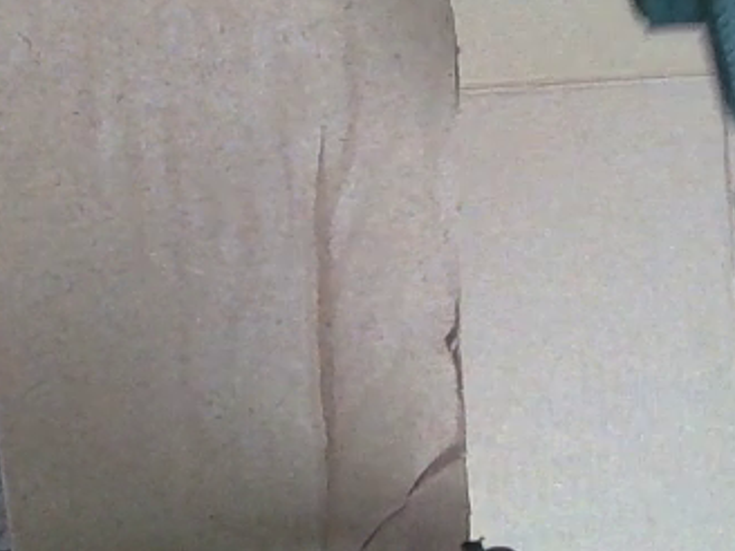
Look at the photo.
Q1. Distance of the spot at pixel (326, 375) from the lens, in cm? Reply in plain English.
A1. The spot at pixel (326, 375) lies at roughly 8.9 centimeters from the camera.

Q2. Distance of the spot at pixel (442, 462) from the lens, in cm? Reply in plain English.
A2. The spot at pixel (442, 462) lies at roughly 9.3 centimeters from the camera.

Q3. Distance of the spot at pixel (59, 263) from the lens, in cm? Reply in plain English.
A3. The spot at pixel (59, 263) lies at roughly 7.8 centimeters from the camera.

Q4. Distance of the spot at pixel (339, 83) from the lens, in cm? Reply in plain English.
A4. The spot at pixel (339, 83) lies at roughly 8.8 centimeters from the camera.

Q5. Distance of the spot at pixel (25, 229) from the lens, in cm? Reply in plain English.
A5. The spot at pixel (25, 229) lies at roughly 7.7 centimeters from the camera.

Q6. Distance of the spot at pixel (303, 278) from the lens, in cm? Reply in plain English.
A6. The spot at pixel (303, 278) lies at roughly 8.8 centimeters from the camera.

